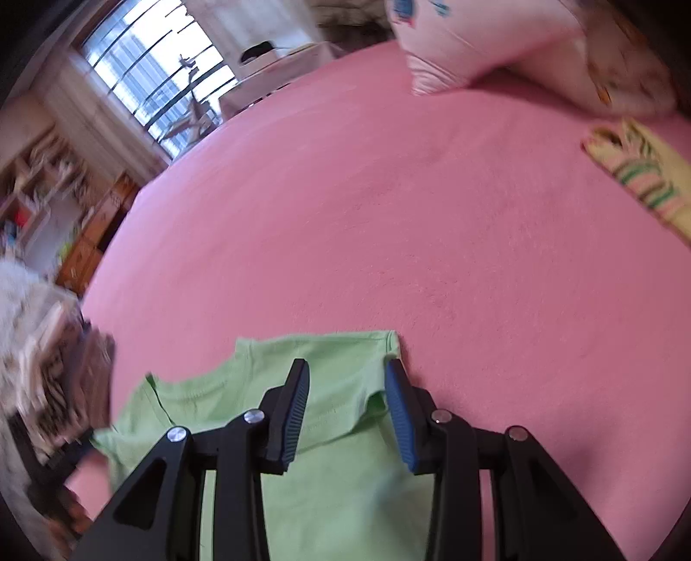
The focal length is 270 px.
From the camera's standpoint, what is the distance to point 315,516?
0.138 metres

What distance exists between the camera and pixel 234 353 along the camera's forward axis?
0.770 feet

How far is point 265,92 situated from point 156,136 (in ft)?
4.601

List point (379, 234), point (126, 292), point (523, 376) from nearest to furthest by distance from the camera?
point (523, 376), point (379, 234), point (126, 292)

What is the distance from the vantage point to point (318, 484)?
0.495 ft

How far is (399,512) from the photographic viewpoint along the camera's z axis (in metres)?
0.123

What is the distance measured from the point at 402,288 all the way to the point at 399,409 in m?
0.131

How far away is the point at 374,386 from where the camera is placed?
0.545 feet

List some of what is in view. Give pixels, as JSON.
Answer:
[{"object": "patterned cloth", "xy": [639, 173]}]

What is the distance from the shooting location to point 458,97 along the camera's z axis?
33.4cm

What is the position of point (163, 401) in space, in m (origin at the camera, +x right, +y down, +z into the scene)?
(-0.217, 0.123, 0.245)

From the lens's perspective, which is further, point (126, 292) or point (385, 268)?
point (126, 292)

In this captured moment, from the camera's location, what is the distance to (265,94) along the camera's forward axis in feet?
3.473

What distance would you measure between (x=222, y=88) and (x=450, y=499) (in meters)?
2.427

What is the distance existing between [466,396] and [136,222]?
105.7cm

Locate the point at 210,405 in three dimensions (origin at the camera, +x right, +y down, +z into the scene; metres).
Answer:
(-0.130, 0.104, 0.218)

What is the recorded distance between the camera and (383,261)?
22.8 cm

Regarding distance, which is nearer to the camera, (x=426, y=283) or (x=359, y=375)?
(x=359, y=375)
